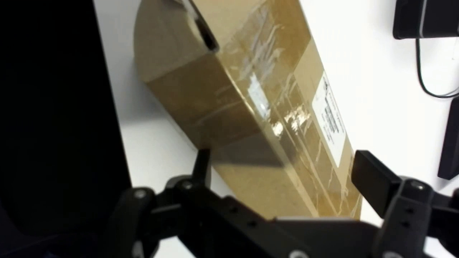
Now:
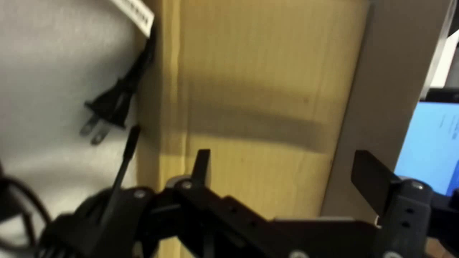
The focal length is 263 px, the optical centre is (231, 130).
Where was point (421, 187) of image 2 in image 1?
on the gripper
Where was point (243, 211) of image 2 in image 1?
on the gripper
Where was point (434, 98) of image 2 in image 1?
out of view
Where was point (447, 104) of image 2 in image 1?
out of view
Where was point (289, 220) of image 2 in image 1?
on the gripper
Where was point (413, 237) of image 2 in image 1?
on the gripper
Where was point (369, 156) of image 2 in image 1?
on the gripper
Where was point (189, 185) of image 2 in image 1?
on the gripper
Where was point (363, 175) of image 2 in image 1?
on the gripper
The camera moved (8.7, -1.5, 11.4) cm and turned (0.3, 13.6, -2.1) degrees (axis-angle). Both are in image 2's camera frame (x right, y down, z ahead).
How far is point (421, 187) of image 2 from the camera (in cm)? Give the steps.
Match in image 1: it moves with the camera, so can't triangulate
Depth ≈ 11.4 cm
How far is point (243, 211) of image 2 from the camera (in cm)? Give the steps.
Match in image 1: it moves with the camera, so can't triangulate
Depth ≈ 9.1 cm
